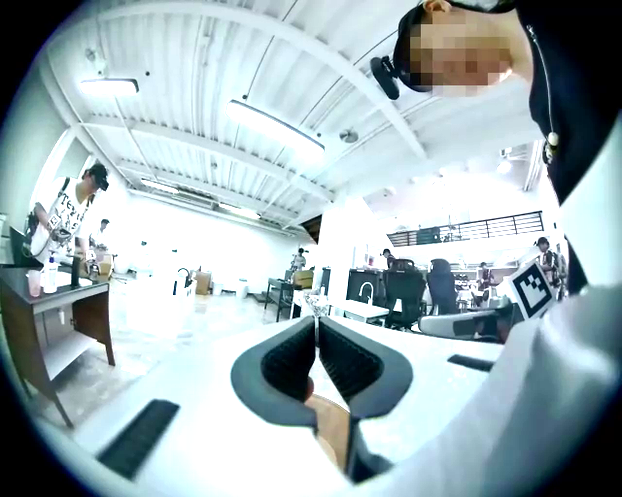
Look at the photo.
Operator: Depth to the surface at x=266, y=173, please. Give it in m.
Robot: 2.29 metres.
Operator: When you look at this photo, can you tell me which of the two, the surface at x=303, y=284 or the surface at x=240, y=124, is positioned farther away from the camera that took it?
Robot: The surface at x=303, y=284.
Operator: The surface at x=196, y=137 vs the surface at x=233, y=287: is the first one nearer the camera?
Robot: Yep.
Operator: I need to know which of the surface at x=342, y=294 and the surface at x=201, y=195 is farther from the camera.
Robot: The surface at x=201, y=195.
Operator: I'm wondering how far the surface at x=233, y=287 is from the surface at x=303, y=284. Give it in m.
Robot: 2.69 metres.
